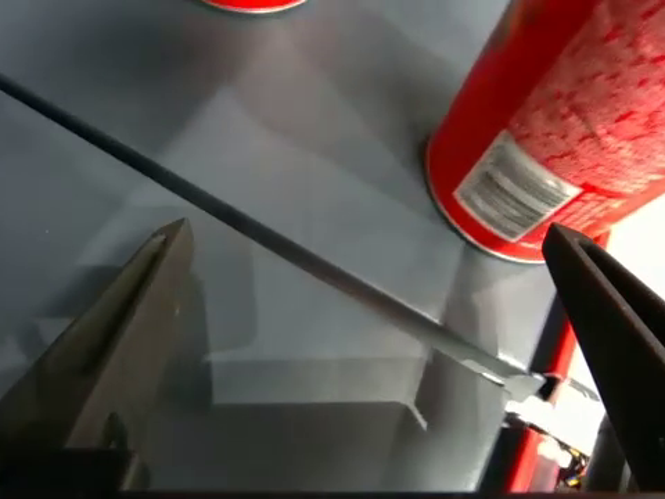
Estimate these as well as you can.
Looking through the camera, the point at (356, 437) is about 13 centimeters away.
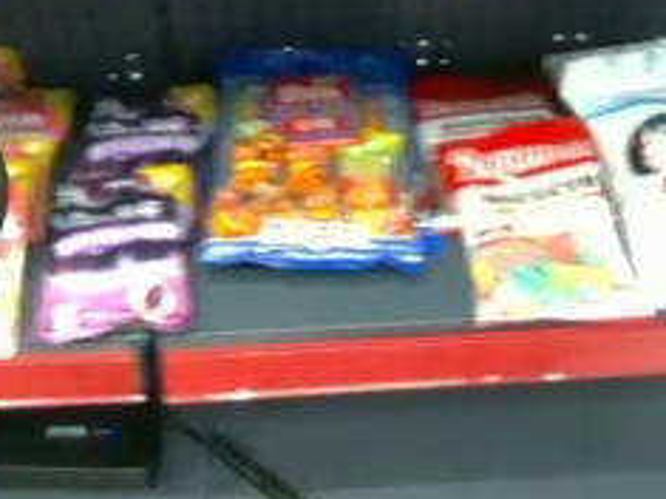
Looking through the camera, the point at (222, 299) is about 68 centimeters away.
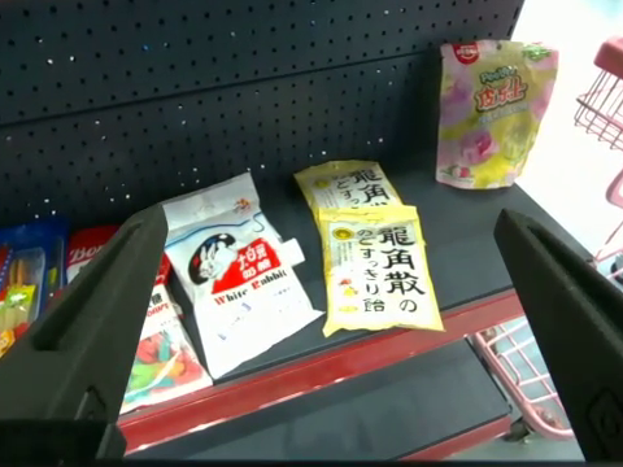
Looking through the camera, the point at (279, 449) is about 75 centimeters away.
